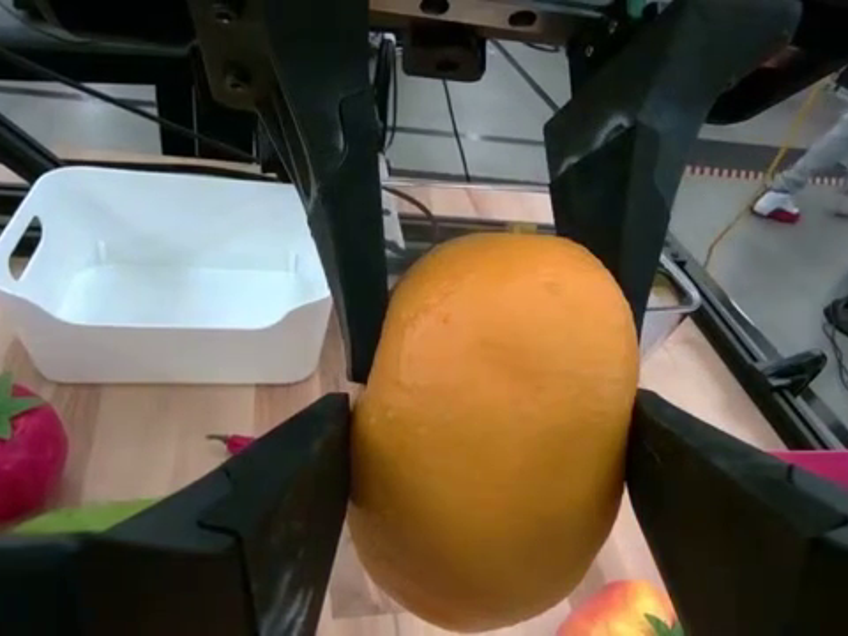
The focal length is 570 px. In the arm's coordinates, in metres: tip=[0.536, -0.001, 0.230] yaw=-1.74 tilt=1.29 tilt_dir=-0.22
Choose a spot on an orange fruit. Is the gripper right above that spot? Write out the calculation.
Orange fruit: pixel (492, 414)
Where the gripper would land: (487, 419)
Offset right in the picture ≈ -0.004 m
Offset up in the picture ≈ -0.012 m
Picture right, in the arm's axes = (cos(yaw), sin(yaw)) = (cos(-1.74), sin(-1.74)) = (-0.168, -0.986)
Picture up, in the arm's axes = (-sin(yaw), cos(yaw)) = (0.986, -0.168)
Move = offset right * picture right + offset up * picture up = -0.004 * (-0.168, -0.986) + (-0.012) * (0.986, -0.168) = (-0.011, 0.006) m
Target = tip + move = (0.536, -0.001) + (-0.011, 0.006) = (0.525, 0.005) m
Length of the move = sqrt((-0.011)^2 + 0.006^2) = 0.013 m
Lined up (within 0.02 m)? 0.013 < 0.02, so yes
